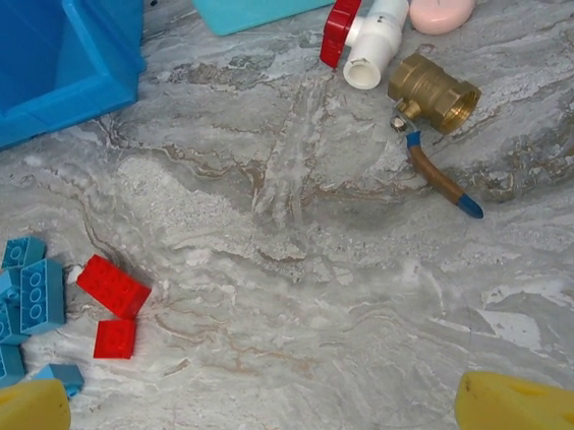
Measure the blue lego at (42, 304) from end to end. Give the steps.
Real span ≈ 7.0 cm
Opposite edges: (42, 259), (42, 332)
Span in pixels = 332 - 259 = 73 px
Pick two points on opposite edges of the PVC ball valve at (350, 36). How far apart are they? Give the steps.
Real span ≈ 6.2 cm
Opposite edges: (325, 30), (398, 48)
Span in pixels = sqrt((398 - 325)^2 + (48 - 30)^2) = 75 px
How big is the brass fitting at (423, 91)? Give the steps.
Real span ≈ 6.4 cm
Opposite edges: (392, 74), (467, 117)
Span in pixels = sqrt((467 - 392)^2 + (117 - 74)^2) = 86 px
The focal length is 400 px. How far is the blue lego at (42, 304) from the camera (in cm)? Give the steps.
Depth = focal length * real span / span in pixels = 400 * 7.0 / 73 = 38.4 cm
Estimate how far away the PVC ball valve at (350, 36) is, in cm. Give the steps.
Depth = focal length * real span / span in pixels = 400 * 6.2 / 75 = 33.1 cm
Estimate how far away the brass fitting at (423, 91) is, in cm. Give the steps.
Depth = focal length * real span / span in pixels = 400 * 6.4 / 86 = 29.8 cm
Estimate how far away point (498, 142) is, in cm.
28.5
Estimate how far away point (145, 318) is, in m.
0.339
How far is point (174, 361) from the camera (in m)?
0.316
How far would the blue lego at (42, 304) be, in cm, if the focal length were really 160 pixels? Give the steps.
Depth = focal length * real span / span in pixels = 160 * 7.0 / 73 = 15.3 cm
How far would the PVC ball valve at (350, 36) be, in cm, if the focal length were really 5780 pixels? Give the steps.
Depth = focal length * real span / span in pixels = 5780 * 6.2 / 75 = 477.8 cm
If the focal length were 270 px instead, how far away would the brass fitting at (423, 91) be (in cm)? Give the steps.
Depth = focal length * real span / span in pixels = 270 * 6.4 / 86 = 20.1 cm
